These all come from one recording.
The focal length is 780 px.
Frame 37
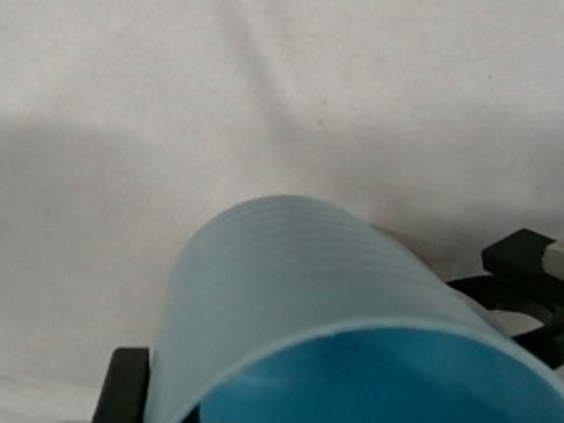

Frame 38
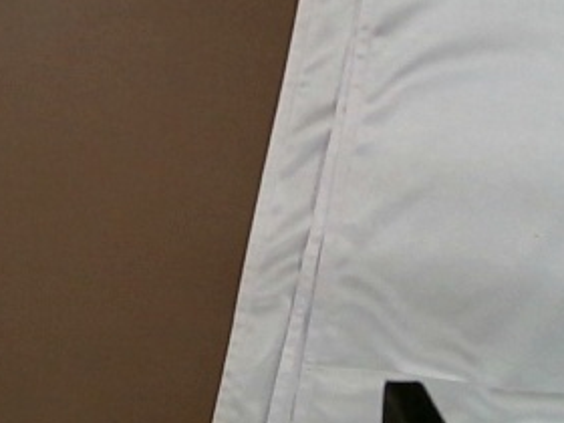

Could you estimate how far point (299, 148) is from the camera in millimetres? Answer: 597 millimetres.
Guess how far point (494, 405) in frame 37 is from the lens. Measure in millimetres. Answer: 172 millimetres.
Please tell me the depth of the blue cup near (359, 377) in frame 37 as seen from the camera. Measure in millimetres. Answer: 210 millimetres.
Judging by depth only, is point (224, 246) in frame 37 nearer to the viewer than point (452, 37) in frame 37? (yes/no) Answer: Yes.
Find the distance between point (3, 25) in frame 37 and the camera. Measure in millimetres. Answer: 298 millimetres.
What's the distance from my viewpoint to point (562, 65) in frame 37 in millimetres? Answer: 333 millimetres.
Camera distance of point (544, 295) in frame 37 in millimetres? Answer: 277 millimetres.
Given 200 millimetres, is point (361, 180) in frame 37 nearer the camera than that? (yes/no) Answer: No.
